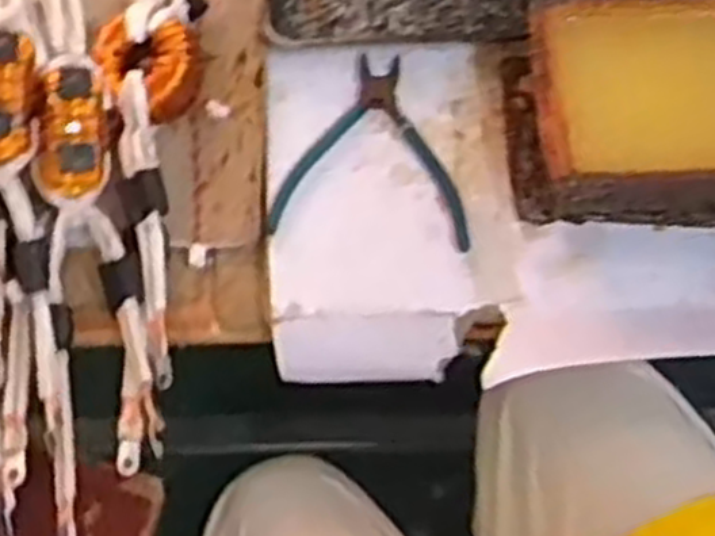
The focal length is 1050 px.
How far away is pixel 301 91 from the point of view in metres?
0.71

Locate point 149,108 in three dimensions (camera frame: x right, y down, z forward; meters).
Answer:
(-0.140, -0.107, 0.701)

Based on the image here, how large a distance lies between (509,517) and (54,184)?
0.37 m

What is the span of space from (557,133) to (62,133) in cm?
30.6

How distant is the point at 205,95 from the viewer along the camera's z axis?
736 mm

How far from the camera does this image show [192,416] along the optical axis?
1350 millimetres

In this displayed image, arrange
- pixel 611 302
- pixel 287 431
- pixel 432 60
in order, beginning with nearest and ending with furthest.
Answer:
1. pixel 611 302
2. pixel 432 60
3. pixel 287 431

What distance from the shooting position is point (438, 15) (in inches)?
28.52

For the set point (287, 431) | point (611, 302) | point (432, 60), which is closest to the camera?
point (611, 302)

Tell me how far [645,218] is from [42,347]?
389 mm

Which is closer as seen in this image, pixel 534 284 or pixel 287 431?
pixel 534 284

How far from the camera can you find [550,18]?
0.66 metres

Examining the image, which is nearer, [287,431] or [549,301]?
[549,301]

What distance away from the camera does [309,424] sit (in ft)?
4.48

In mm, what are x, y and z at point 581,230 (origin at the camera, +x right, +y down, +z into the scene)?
(143, -24, 671)

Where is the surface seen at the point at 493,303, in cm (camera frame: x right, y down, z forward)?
(8.4, 2.2, 65.6)

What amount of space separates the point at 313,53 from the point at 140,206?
157 millimetres

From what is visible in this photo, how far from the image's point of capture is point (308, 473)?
0.78m

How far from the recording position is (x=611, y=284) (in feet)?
2.15

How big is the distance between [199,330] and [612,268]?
0.880 ft

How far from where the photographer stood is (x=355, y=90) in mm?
716

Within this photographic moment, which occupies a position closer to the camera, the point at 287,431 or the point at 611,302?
the point at 611,302

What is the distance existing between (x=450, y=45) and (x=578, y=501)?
0.31 metres
